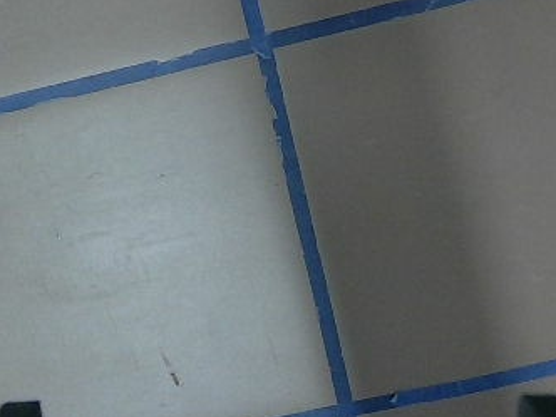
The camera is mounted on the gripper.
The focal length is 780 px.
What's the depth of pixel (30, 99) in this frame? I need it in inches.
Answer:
18.1
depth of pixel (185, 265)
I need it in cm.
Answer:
48.8
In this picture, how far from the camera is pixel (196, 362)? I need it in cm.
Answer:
50.2
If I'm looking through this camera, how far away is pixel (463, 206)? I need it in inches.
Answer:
19.1
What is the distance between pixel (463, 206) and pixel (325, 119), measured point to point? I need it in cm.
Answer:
10.0
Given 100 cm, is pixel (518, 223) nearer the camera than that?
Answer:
Yes.
